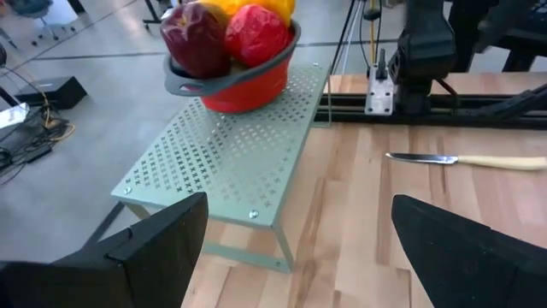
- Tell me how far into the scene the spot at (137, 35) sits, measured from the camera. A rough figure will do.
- 393 cm
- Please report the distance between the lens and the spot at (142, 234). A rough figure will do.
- 7 cm
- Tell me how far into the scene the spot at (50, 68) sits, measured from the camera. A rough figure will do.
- 366 cm
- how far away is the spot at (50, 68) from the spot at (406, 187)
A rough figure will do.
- 472 cm
